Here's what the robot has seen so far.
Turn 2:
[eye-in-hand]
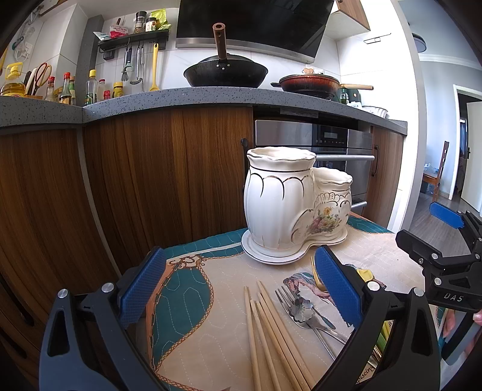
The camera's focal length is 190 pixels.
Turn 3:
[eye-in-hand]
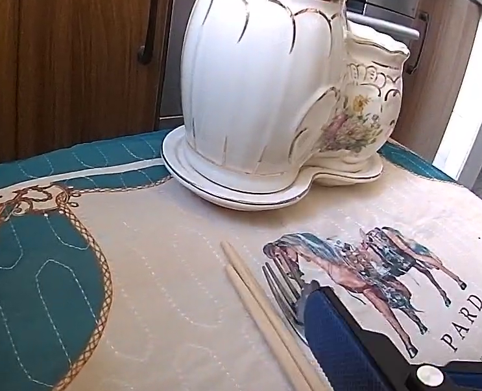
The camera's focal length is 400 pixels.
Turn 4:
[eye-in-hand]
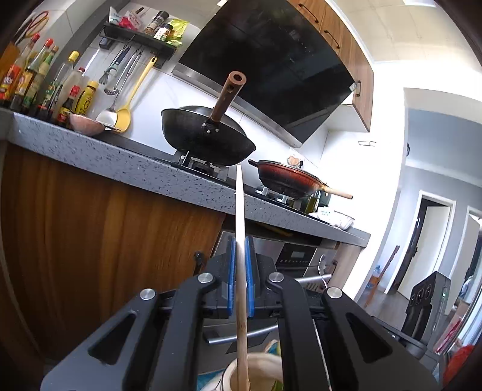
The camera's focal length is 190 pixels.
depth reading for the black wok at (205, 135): 48.6 centimeters
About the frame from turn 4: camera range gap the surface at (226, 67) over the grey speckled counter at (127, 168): 47.9 centimeters
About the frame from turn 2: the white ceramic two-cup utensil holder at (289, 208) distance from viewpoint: 19.8 centimeters
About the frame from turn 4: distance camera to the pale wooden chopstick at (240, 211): 14.6 centimeters
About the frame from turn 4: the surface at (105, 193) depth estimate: 23.1 centimeters
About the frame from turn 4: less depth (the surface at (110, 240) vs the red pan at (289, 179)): The surface at (110, 240)
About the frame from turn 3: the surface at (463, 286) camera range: 24.3 centimeters
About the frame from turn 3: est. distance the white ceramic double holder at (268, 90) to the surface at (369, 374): 14.3 centimeters
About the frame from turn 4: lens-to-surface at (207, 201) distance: 30.0 centimeters
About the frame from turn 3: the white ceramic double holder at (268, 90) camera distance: 19.2 centimeters
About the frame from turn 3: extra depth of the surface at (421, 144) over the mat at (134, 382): 97.8 centimeters
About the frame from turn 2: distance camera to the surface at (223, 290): 20.3 centimeters
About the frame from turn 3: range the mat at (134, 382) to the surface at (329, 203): 19.1 centimeters
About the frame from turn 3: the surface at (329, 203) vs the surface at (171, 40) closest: The surface at (329, 203)
